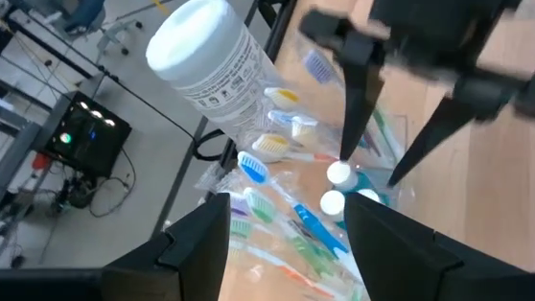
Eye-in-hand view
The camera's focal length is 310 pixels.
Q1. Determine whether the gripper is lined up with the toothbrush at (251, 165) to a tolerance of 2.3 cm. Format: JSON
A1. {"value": false}

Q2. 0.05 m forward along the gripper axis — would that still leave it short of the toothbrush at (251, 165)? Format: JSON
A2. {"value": true}

